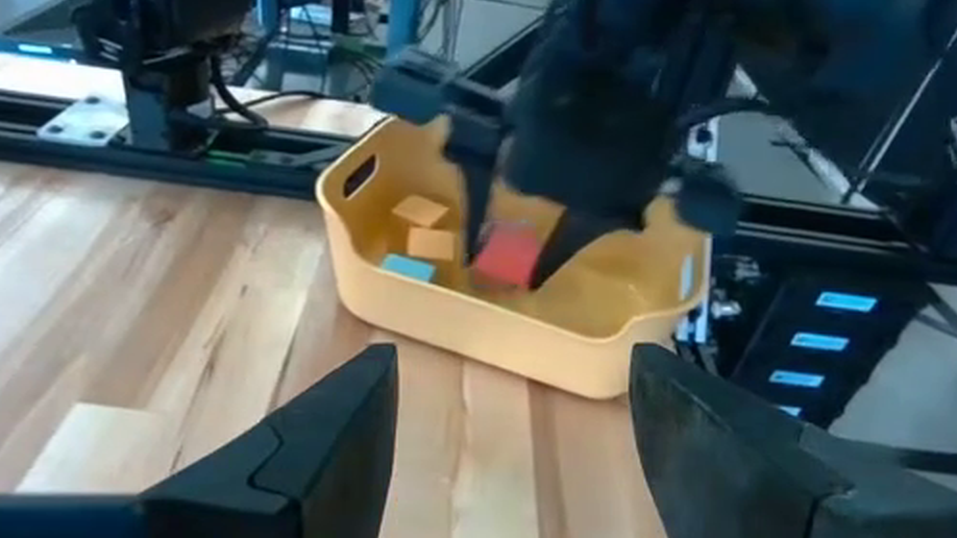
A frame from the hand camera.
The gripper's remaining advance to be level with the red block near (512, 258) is 0.236 m.
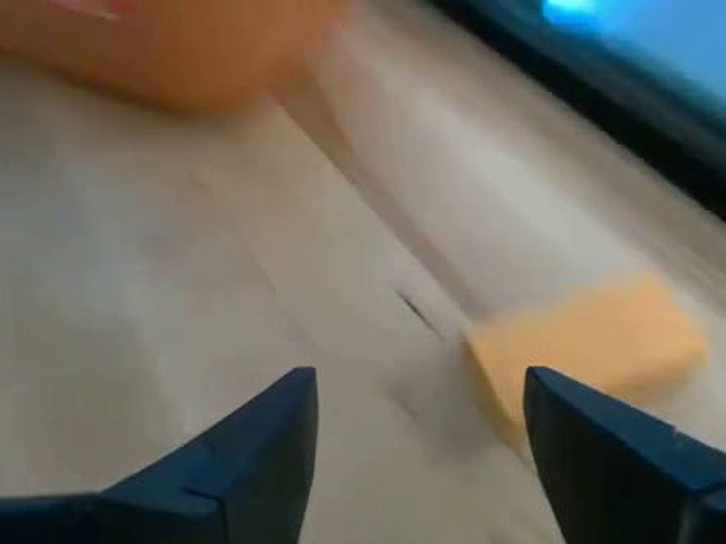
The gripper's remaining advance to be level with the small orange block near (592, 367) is 0.029 m.
